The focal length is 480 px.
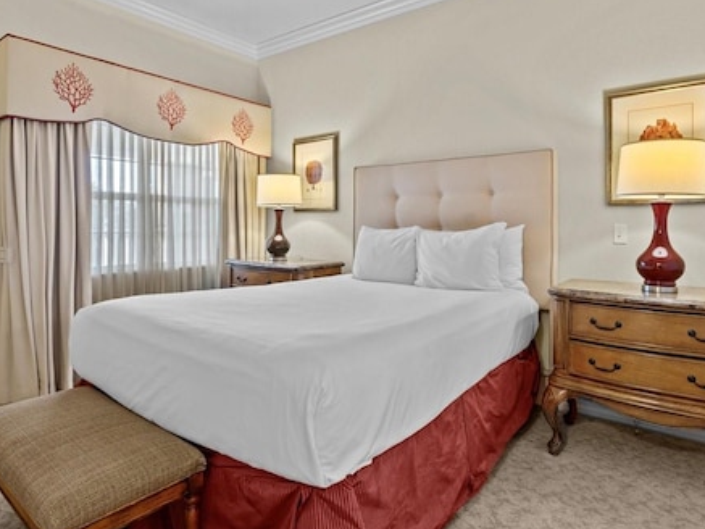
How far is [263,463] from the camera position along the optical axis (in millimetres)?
1416

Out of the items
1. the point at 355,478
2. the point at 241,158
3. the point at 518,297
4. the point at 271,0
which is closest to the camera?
the point at 355,478

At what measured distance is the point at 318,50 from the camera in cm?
420

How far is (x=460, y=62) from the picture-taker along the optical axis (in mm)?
3296

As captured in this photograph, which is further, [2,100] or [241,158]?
[241,158]

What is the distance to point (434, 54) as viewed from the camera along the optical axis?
3427 millimetres

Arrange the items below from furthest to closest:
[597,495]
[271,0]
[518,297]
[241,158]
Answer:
[241,158] > [271,0] > [518,297] > [597,495]

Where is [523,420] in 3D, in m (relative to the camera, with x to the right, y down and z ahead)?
(0.94, 0.84, 2.62)

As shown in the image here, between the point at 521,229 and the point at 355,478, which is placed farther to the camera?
the point at 521,229

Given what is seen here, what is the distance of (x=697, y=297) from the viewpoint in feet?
6.80

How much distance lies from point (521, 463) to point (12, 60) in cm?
371

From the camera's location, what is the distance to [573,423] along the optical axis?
2800 mm

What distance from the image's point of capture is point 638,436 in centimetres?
262

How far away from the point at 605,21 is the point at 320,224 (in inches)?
104

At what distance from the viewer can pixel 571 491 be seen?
210cm

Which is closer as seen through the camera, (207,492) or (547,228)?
(207,492)

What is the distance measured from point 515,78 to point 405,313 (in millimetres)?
1939

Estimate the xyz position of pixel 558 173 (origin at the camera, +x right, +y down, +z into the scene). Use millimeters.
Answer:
(1293, -573, 2890)

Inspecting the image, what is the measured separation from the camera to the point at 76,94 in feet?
10.9

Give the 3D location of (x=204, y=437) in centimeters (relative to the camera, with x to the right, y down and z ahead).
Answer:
(-46, 54, 157)

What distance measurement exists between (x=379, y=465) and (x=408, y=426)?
0.61ft

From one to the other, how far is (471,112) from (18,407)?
2.95m

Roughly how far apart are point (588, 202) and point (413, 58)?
1.71 metres
